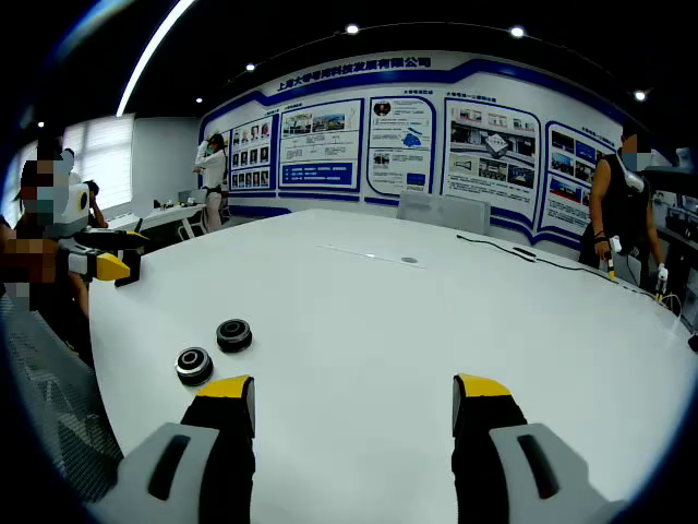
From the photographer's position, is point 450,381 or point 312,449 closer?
point 312,449

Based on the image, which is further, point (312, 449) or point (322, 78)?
point (322, 78)

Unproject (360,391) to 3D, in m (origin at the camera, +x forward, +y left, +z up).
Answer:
(0.194, -0.006, -0.112)

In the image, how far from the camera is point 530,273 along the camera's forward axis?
522mm

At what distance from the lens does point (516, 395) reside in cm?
17.0

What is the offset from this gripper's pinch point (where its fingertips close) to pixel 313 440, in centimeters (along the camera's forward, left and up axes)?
(1.6, 3.5, -6.9)

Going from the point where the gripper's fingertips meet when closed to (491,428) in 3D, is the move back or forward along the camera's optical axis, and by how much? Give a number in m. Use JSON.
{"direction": "back", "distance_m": 0.045}

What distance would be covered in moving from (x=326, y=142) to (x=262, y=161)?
41.63 inches

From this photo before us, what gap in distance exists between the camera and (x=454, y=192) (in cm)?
191.4

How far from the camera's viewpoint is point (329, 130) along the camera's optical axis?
7.227 ft

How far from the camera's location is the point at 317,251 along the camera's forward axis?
0.57 meters

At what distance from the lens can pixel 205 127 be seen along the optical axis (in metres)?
2.99

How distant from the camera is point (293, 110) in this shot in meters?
2.28

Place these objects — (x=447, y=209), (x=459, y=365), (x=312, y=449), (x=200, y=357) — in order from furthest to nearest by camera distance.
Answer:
(x=447, y=209)
(x=459, y=365)
(x=200, y=357)
(x=312, y=449)

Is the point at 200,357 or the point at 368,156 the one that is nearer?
the point at 200,357

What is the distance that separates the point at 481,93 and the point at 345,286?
2.29 m

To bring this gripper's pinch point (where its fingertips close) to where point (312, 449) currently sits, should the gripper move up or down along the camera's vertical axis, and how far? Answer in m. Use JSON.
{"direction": "down", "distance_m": 0.072}

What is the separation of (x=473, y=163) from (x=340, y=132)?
1.40m

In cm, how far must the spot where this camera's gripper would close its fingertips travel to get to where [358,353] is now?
12.3

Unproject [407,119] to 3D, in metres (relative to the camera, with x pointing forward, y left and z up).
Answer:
(1.831, -0.516, 1.450)

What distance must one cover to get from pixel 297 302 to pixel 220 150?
2.44 m

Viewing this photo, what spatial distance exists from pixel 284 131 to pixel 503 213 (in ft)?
8.70

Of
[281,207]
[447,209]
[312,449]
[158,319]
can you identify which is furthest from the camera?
[281,207]

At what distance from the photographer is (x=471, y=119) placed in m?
1.56

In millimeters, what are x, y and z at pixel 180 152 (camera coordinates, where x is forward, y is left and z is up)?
(2850, 3092, 2116)

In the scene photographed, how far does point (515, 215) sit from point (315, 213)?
1787mm

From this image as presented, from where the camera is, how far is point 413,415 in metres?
0.17
